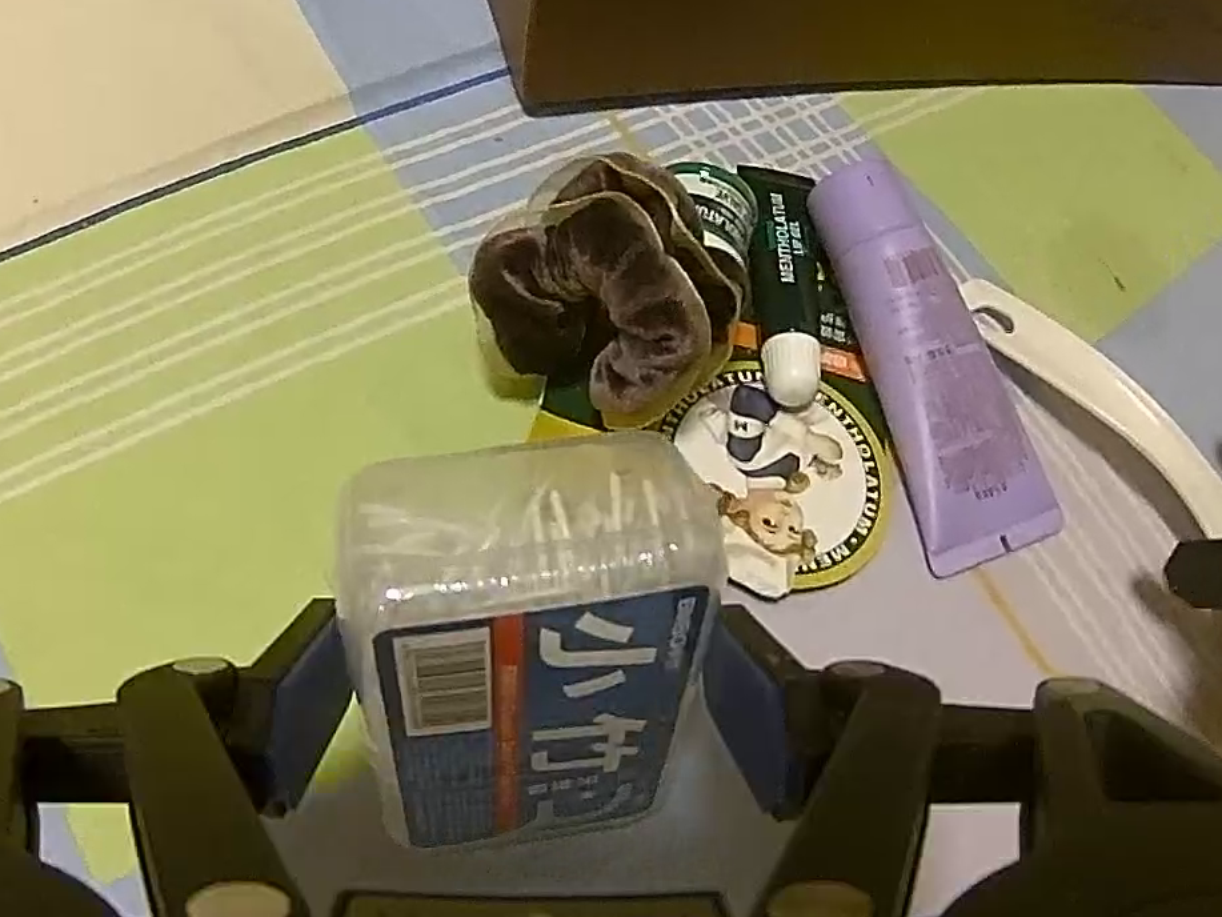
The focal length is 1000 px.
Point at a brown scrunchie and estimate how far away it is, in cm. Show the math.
Position in the image: (613, 283)
Endpoints: (530, 205), (695, 380)
Size in the image = sqrt((695 - 530)^2 + (380 - 205)^2) = 241 px
True size ≈ 4.8 cm
Depth = focal length * true size / size in the image = 1000 * 4.8 / 241 = 19.9 cm
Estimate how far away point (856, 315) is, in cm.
23.5
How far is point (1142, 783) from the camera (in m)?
0.076
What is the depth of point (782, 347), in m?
0.227
